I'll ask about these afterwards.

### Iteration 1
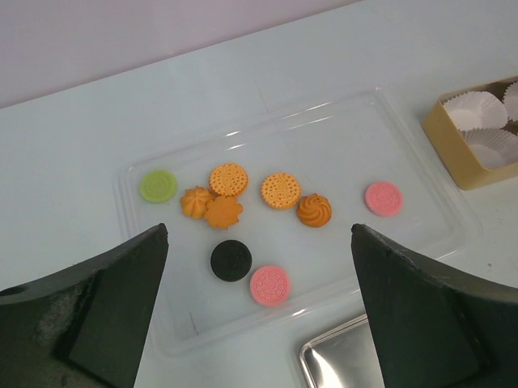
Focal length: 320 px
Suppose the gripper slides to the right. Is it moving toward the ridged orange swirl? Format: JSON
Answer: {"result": true}

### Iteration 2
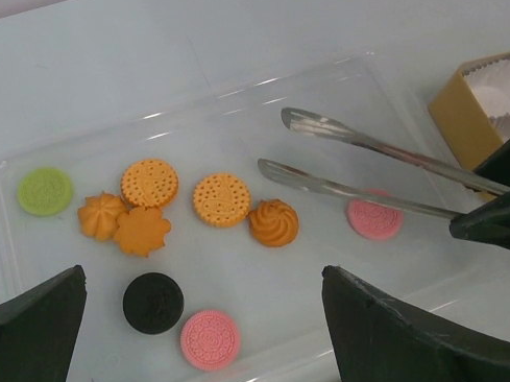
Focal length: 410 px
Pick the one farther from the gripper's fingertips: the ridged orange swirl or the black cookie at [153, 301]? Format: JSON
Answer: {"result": "ridged orange swirl"}
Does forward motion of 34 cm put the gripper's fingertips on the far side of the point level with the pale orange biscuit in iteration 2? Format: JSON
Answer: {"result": true}
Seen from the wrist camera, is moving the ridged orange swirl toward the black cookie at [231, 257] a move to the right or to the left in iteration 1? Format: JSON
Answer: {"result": "left"}
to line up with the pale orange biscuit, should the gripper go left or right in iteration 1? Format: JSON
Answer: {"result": "right"}
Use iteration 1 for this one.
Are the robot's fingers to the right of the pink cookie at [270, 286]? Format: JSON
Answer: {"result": false}
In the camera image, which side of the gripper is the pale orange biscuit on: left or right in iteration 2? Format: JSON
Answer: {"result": "right"}
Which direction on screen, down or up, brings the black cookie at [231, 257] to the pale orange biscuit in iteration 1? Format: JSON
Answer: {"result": "up"}
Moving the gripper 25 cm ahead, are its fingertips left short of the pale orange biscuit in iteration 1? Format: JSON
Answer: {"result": false}
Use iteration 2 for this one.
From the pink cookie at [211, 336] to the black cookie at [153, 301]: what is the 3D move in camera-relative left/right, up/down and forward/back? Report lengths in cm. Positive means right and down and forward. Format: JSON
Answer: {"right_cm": -4.3, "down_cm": -2.6, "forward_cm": 0.2}
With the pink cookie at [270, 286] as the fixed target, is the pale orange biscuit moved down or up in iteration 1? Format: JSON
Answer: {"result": "down"}
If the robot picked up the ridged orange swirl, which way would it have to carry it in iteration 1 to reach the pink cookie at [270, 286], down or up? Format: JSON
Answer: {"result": "down"}
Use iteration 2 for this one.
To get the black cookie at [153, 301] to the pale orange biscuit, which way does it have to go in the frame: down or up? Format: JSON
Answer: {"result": "up"}
